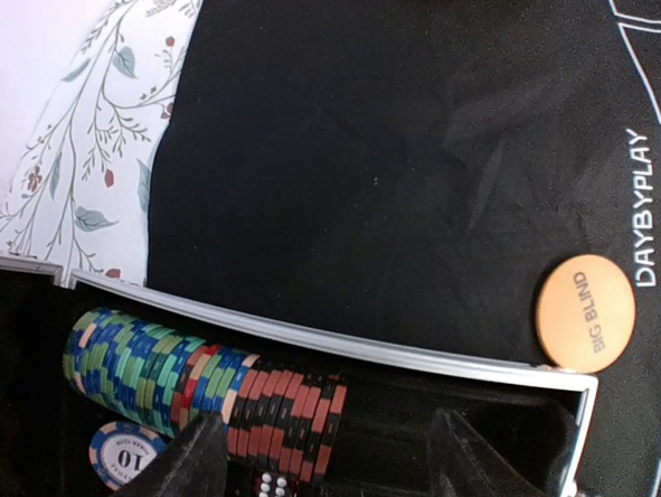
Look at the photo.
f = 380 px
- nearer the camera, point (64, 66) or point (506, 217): point (506, 217)
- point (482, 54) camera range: 15.3 cm
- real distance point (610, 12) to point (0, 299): 32.9 cm
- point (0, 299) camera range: 10.9 cm
